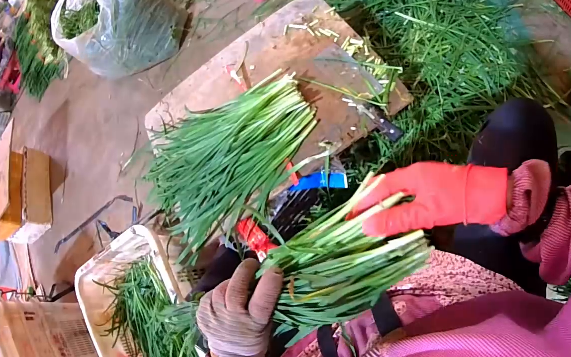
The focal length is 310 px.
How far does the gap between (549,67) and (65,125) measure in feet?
8.472

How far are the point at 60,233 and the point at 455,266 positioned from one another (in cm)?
194.9

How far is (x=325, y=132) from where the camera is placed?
63.8 centimetres

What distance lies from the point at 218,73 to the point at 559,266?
81.4 cm

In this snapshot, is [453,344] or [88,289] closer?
[453,344]

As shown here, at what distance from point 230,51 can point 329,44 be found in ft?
0.906

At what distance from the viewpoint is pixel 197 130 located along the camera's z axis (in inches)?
28.14

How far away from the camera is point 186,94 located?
0.811 m

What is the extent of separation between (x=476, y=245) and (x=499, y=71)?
622 millimetres

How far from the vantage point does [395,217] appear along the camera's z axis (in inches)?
11.09

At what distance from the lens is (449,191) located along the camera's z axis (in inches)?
10.10

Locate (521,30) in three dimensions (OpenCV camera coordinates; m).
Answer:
(0.828, -0.528, 0.770)

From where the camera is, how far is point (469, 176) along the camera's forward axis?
249 millimetres

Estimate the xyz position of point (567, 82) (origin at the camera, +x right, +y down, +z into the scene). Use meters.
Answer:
(0.952, -0.320, 0.688)

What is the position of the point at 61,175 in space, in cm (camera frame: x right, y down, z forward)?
(-142.8, 1.7, 157.4)

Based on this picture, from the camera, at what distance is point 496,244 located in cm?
35.9

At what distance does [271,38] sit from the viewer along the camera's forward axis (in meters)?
0.746

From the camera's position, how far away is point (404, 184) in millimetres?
296

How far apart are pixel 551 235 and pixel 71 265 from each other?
1.929 m
